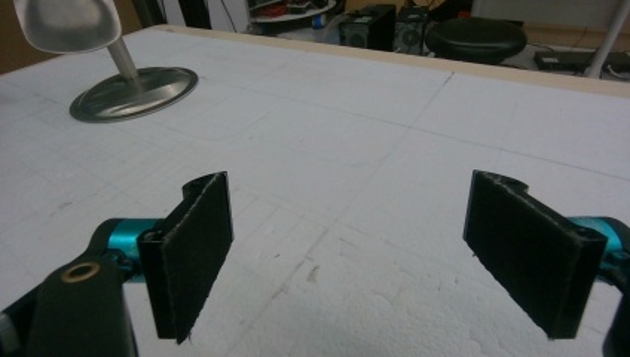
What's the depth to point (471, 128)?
0.269 meters
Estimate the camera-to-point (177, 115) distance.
0.336 meters
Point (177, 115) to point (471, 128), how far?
0.284 meters
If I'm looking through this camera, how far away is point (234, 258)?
0.188 meters
